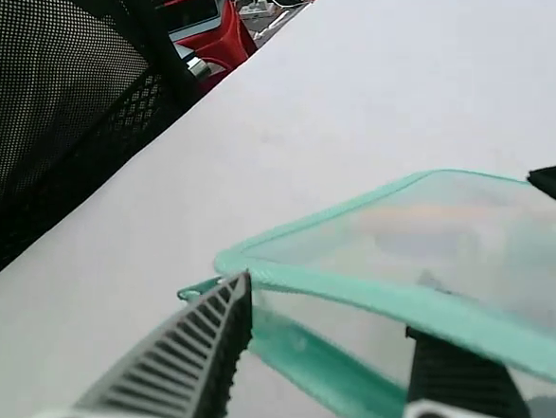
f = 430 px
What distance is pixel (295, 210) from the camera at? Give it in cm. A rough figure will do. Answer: About 28 cm from the camera.
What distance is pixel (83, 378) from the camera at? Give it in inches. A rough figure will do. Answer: Roughly 10 in.
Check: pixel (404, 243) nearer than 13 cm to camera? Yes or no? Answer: No
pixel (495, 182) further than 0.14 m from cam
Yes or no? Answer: Yes
